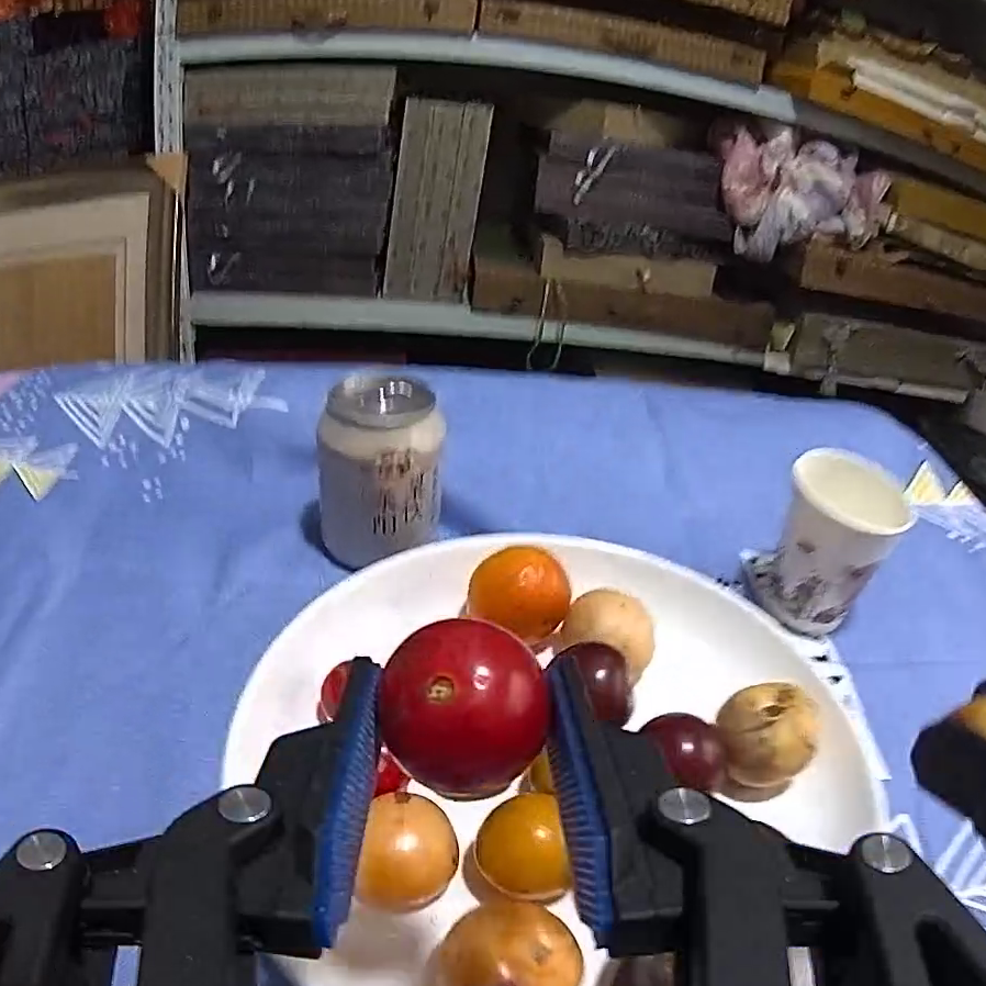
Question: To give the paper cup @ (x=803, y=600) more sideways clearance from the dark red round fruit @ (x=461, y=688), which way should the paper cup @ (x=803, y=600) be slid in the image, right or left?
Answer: right

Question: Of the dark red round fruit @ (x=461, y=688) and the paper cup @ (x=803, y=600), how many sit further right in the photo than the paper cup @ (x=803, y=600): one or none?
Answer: none

